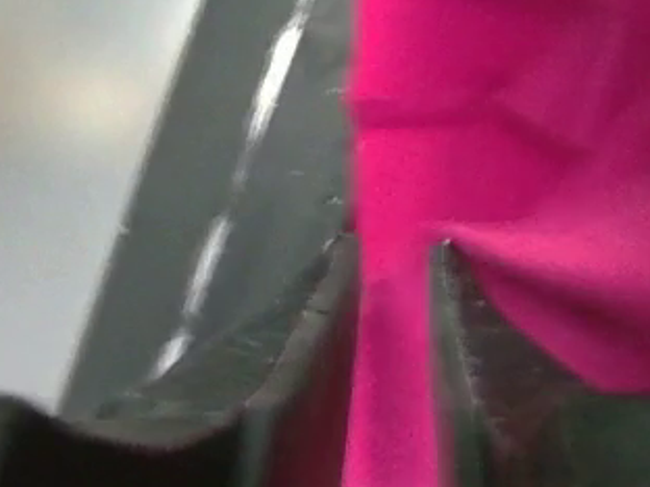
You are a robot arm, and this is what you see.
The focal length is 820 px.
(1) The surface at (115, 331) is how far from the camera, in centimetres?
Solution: 47.0
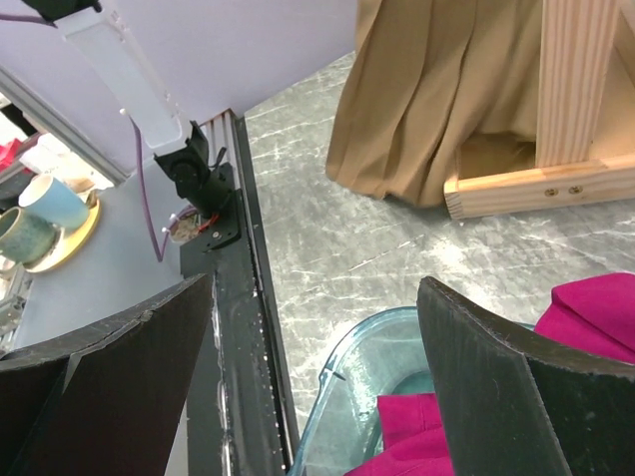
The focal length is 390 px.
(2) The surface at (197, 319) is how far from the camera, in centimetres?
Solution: 13.5
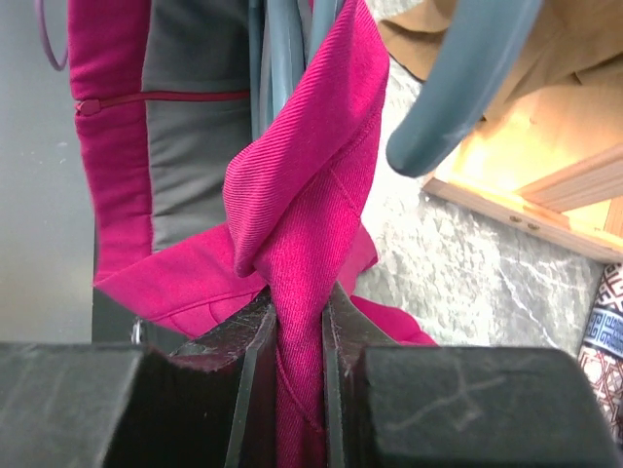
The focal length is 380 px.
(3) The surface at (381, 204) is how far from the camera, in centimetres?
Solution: 46.1
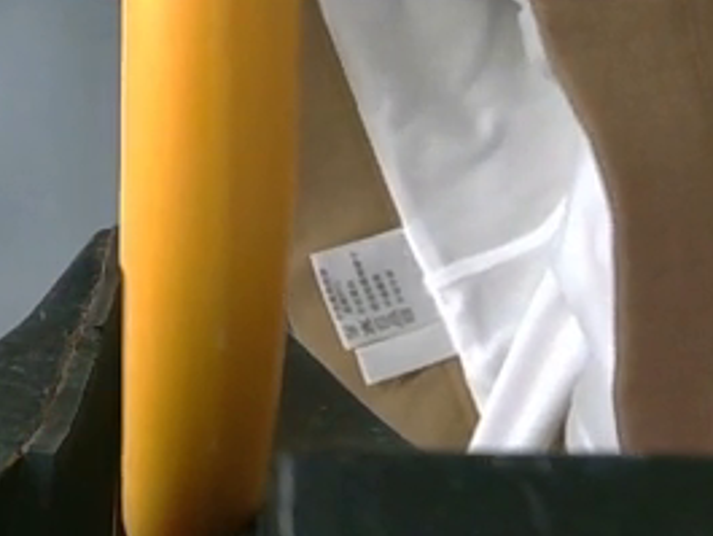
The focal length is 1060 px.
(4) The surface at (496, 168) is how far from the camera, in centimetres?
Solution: 32.1
